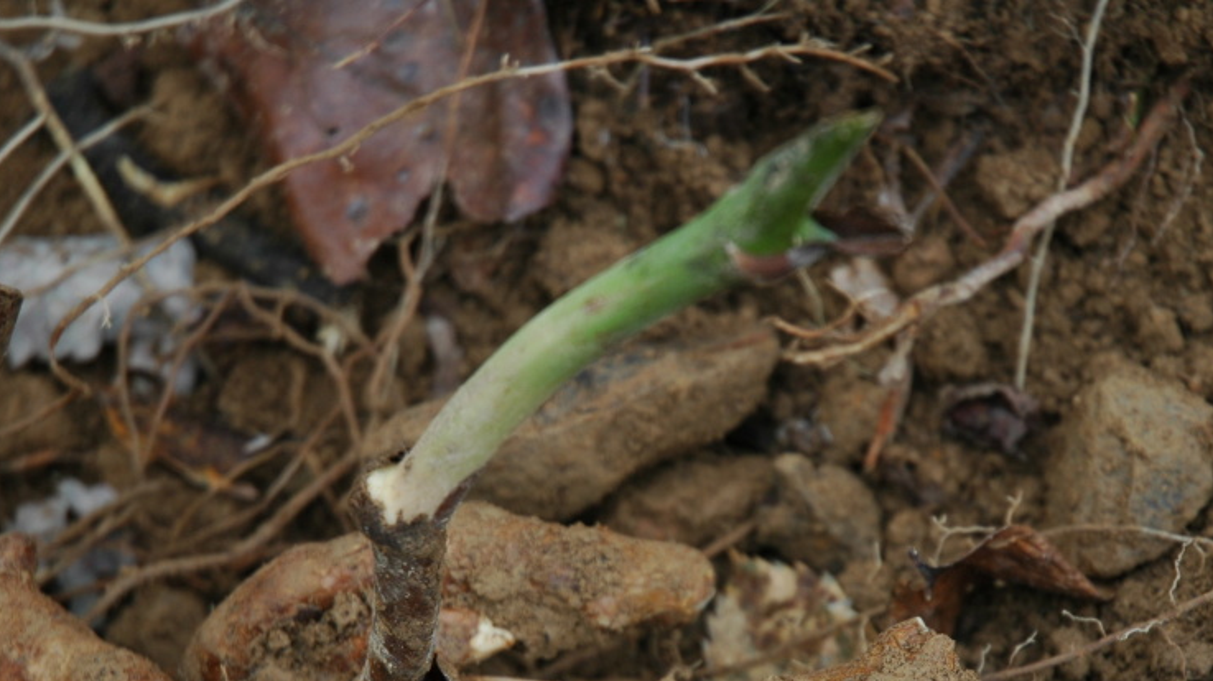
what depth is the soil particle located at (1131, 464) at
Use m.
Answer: Looks like 0.249 meters.
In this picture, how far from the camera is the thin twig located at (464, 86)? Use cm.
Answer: Close to 24.5 centimeters.
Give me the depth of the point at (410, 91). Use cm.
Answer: 28.5 centimeters.
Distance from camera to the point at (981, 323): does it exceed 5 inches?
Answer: yes
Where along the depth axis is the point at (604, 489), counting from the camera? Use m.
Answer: Estimated at 0.268 meters.
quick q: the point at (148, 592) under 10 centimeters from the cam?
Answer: no
